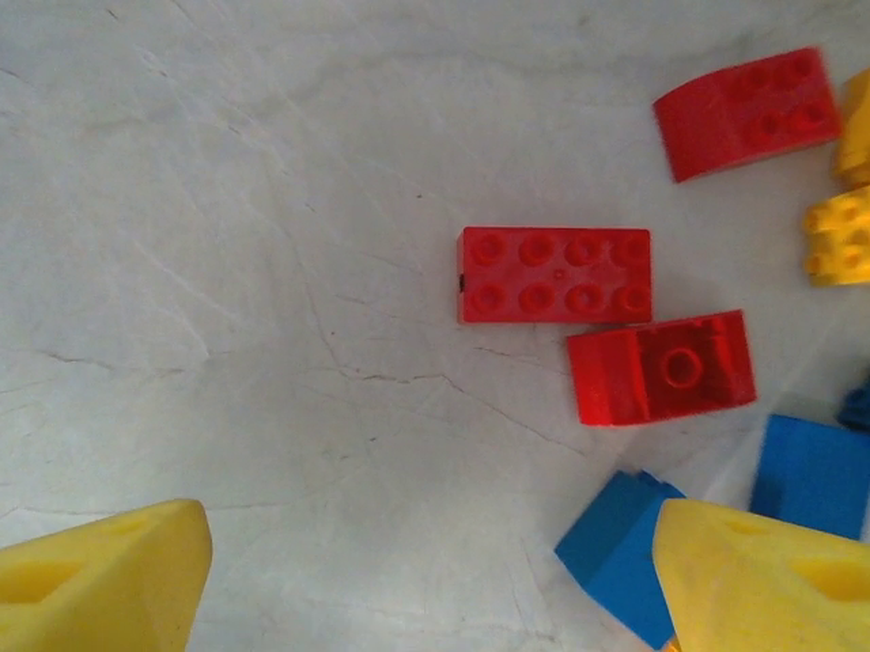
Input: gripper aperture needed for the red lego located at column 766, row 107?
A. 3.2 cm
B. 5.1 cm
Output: A
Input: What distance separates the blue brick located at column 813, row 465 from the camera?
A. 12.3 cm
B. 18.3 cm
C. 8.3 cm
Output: B
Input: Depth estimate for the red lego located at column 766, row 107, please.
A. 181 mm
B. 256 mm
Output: A
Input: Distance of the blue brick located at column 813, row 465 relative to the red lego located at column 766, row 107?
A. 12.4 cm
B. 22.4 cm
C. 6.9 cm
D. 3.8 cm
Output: A
